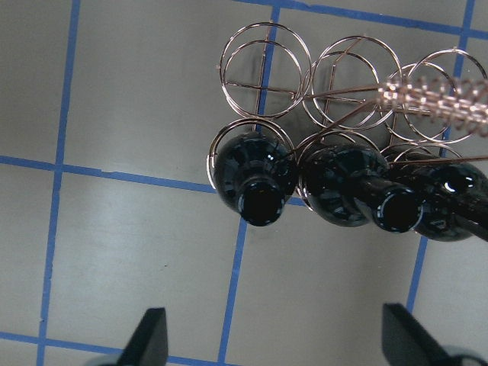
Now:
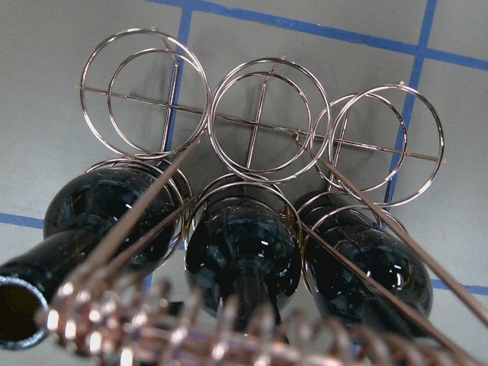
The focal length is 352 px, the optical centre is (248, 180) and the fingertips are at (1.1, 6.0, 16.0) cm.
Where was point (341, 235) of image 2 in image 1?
[414, 166]
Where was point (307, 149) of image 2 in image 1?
[377, 110]
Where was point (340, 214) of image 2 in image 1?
[413, 149]
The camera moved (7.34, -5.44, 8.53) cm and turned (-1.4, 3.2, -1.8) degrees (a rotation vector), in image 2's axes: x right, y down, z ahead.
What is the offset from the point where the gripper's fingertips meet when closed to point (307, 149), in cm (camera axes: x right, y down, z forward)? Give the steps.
Match in image 1: (377, 110)
Lens distortion: small
With the camera's turn undone = (377, 110) rotated by (1.4, -3.2, 1.8) degrees = (358, 106)
Shift in x = 358 - 307 = 51 px
Pixels from centre = 358 - 248 = 110 px
Depth = (focal length * move right - pixels from centre * move ahead) / shift = (352 * 7.34 - 110 * 8.53) / 51 = (2583.68 - 938.3) / 51 = 1645.38 / 51 = 32.3 cm
Right of the camera = (x - centre x) * depth / focal length = (307 - 248) * 32.3 / 352 = 5.4 cm
Down from the camera = (y - centre y) * depth / focal length = (149 - 180) * 32.3 / 352 = -2.8 cm
Offset = (right, down, depth) - fingertips = (5.4, -2.8, 32.3) - (1.1, 6.0, 16.0) = (4.3, -8.8, 16.3) cm
Between the fingers? no
